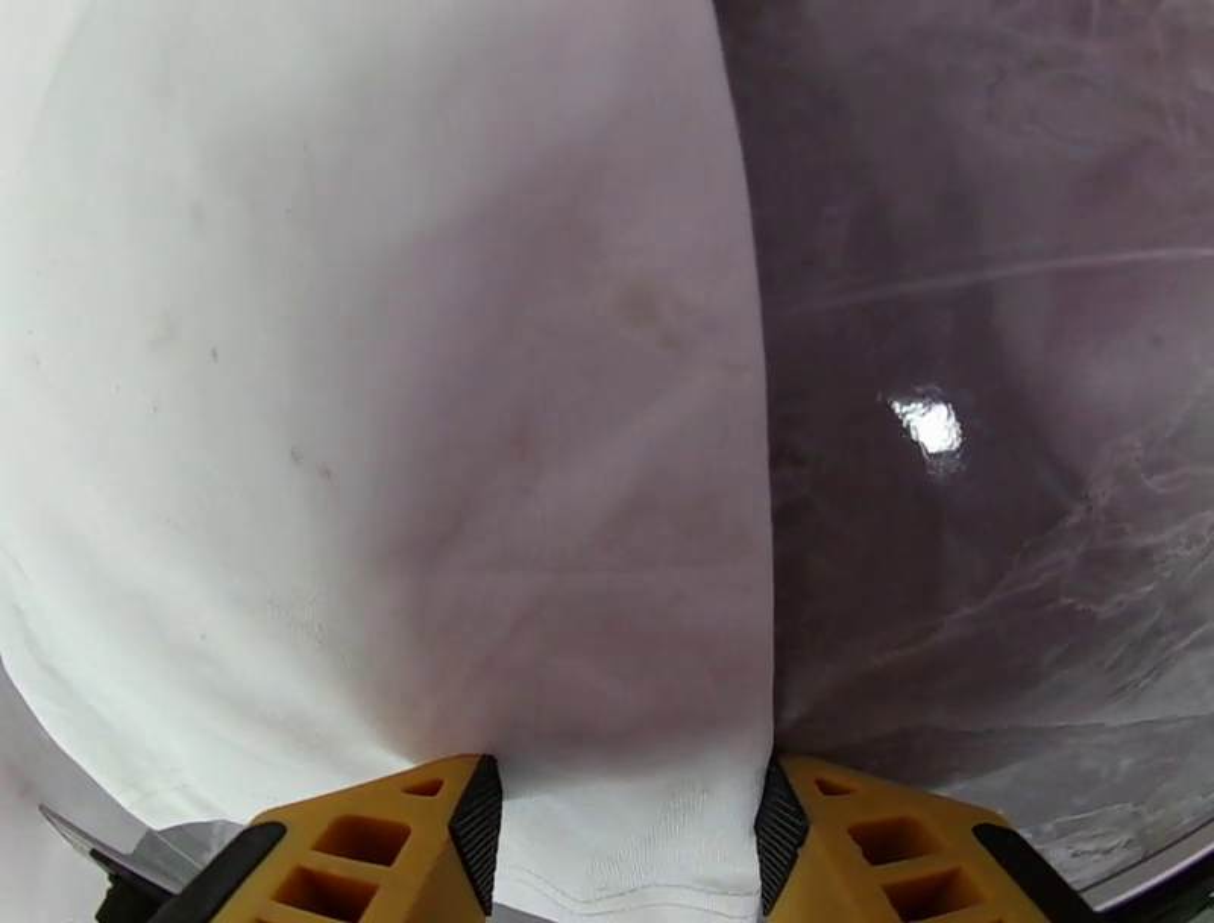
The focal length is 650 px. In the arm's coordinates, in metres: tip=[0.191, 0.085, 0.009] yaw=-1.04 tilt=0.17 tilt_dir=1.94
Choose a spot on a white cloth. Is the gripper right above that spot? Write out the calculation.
White cloth: at (386, 453)
Spot straight below the gripper: (640, 780)
Error right in the picture ≈ -0.031 m
Error up in the picture ≈ 0.054 m
Picture right, in the arm's axes = (cos(yaw), sin(yaw)) = (cos(-1.04), sin(-1.04)) = (0.506, -0.862)
Picture up, in the arm's axes = (-sin(yaw), cos(yaw)) = (0.862, 0.506)
Move = error right · picture right + error up · picture up = -0.031 · (0.506, -0.862) + 0.054 · (0.862, 0.506) = (0.031, 0.054) m
Goal = tip + move = (0.191, 0.085) + (0.031, 0.054) = (0.222, 0.139) m
Distance to move = √(0.031² + 0.054²) = 0.062 m
Lined up (within 0.02 m)? 0.062 ≥ 0.02, so no
